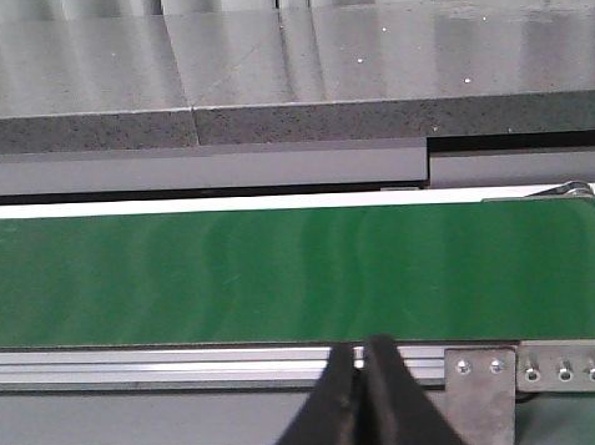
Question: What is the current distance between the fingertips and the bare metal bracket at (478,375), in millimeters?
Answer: 194

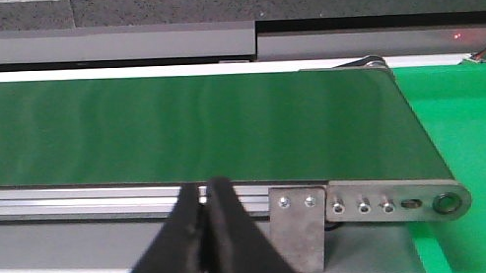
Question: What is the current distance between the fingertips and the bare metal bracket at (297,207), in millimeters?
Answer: 193

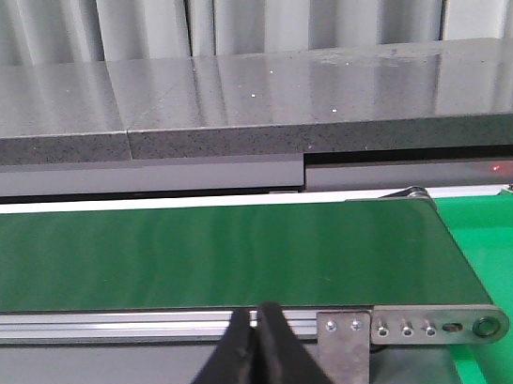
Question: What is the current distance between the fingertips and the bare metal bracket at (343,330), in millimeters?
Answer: 193

